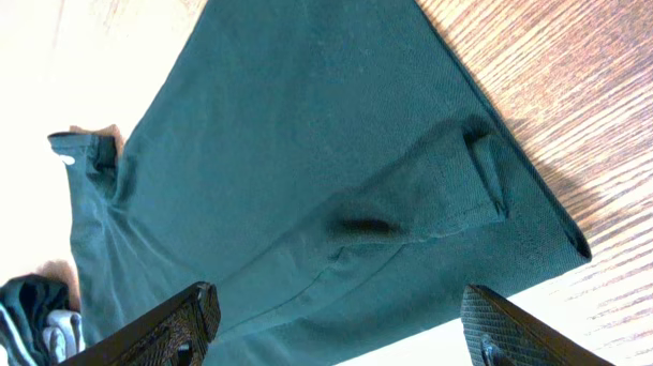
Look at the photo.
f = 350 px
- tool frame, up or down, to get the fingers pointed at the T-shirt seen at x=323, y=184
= down
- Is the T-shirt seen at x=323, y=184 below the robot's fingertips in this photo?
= no
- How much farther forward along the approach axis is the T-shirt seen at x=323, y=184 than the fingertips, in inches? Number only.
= 6.0
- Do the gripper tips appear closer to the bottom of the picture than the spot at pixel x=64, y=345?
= no
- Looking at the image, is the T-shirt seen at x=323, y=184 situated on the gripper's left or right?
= left
